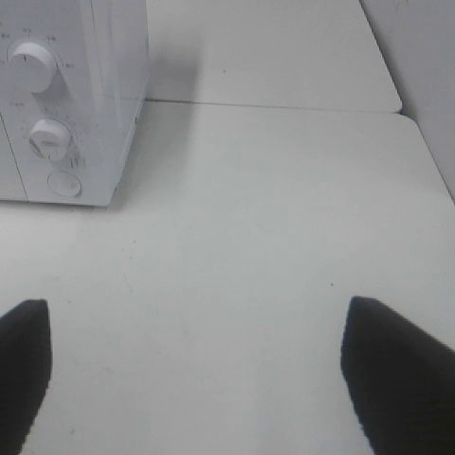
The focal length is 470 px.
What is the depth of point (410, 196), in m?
0.581
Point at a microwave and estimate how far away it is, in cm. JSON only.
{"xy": [19, 94], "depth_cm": 43.5}
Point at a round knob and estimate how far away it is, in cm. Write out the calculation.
Position in the image: (33, 66)
Endpoints: (20, 86), (41, 44)
Apparent span = √((41 − 20)² + (86 − 44)²) = 47 px
Actual span ≈ 4.0 cm
Distance from the camera = focal length × actual span / apparent span = 470 × 4.0 / 47 = 40.0 cm
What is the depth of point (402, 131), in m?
0.681
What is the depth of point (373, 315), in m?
0.105
